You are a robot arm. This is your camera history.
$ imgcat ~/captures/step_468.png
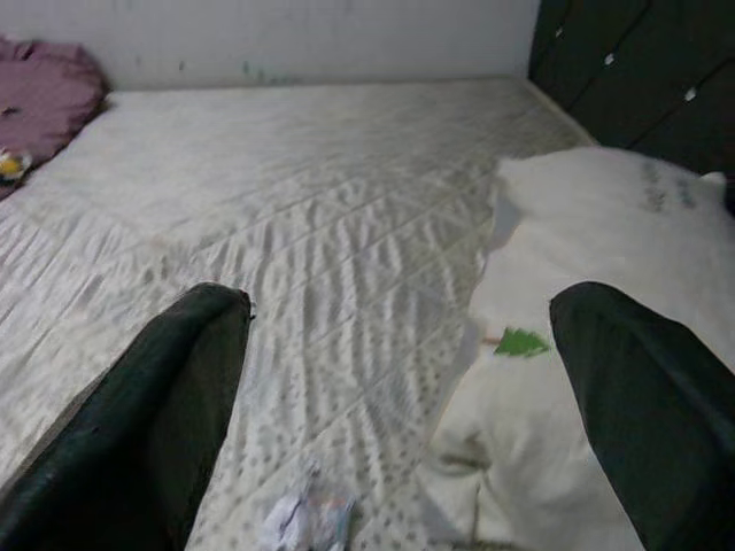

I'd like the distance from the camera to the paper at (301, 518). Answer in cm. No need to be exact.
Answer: 40
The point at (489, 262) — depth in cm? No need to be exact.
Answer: 54
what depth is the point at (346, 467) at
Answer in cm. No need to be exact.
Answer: 46
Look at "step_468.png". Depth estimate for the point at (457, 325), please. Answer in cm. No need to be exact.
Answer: 62
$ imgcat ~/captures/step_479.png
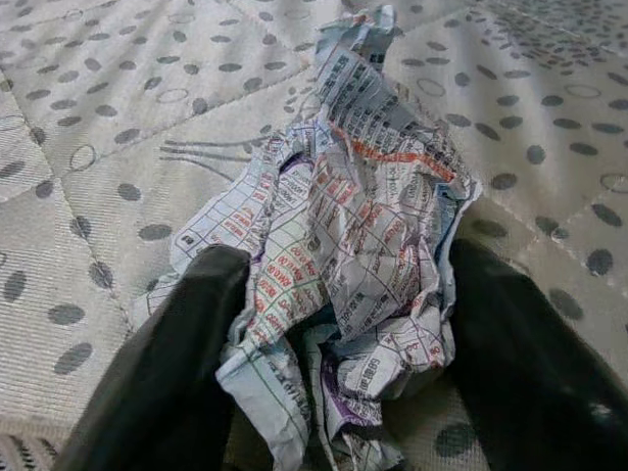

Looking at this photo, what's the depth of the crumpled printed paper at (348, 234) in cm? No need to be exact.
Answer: 8
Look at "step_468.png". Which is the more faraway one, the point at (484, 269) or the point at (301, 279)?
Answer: point at (301, 279)
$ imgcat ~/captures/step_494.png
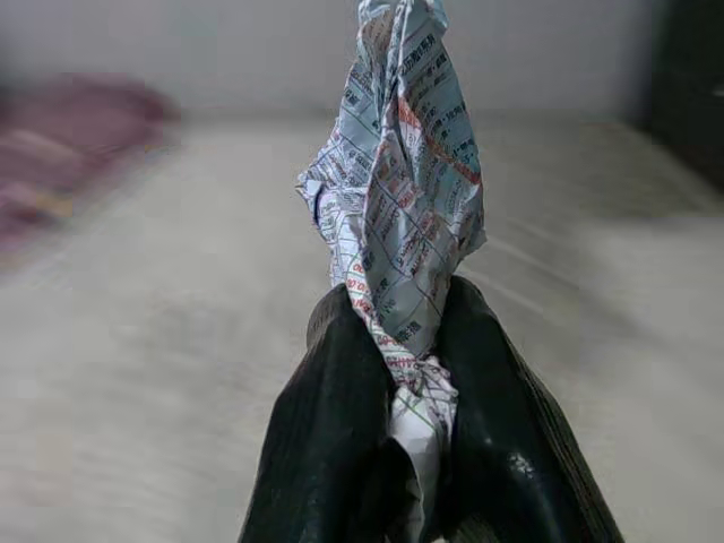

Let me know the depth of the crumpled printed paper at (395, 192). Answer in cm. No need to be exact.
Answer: 8
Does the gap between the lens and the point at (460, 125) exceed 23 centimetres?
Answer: no
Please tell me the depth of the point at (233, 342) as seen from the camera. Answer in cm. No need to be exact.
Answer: 56
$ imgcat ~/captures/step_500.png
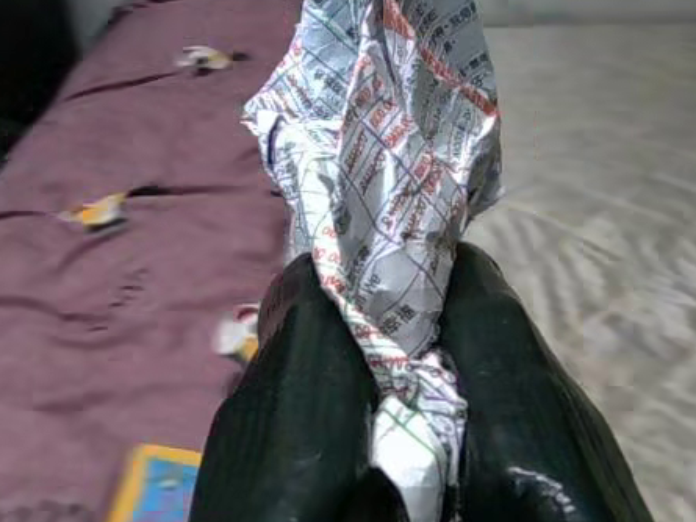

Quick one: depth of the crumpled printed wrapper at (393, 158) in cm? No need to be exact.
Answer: 8
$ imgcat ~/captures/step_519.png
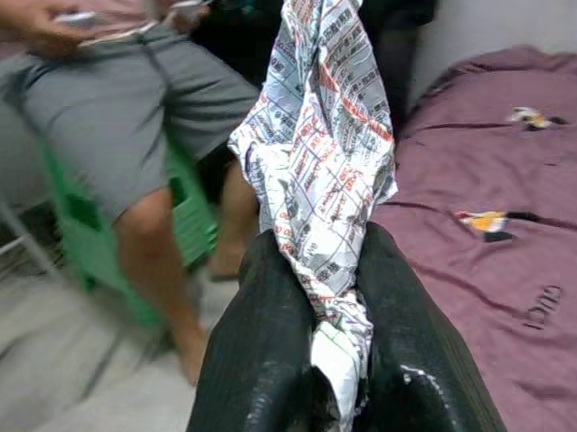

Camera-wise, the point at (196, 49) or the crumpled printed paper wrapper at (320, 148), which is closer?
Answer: crumpled printed paper wrapper at (320, 148)
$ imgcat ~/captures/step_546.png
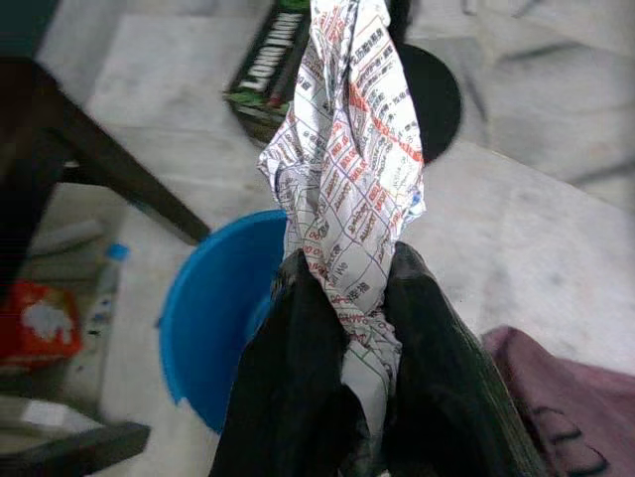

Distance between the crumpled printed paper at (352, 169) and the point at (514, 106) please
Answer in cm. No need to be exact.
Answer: 82
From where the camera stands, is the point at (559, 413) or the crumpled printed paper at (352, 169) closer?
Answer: crumpled printed paper at (352, 169)
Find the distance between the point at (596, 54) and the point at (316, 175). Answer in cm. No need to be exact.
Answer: 97
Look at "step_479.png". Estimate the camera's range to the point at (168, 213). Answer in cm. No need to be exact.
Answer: 11
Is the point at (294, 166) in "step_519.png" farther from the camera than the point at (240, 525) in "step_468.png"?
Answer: no
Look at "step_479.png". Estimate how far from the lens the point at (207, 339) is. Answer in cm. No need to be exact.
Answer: 7
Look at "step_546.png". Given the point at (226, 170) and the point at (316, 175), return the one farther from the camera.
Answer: point at (226, 170)
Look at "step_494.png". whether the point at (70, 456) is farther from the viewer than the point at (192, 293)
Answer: no
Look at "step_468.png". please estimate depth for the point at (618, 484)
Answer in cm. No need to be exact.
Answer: 8
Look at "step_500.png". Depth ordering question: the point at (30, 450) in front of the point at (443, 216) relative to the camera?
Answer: no
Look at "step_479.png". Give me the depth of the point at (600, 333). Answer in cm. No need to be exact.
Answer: 9
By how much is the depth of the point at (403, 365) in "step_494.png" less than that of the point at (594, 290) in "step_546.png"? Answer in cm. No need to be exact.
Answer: 58
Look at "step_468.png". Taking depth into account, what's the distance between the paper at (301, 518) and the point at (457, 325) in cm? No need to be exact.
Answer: 31
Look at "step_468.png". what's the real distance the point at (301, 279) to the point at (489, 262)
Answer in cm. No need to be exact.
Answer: 28
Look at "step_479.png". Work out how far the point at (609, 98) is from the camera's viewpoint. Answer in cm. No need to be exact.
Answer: 14
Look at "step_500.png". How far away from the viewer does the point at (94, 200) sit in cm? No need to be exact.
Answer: 79
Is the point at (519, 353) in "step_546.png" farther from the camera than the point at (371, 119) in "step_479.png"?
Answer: yes
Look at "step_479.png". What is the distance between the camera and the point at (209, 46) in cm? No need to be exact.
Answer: 16
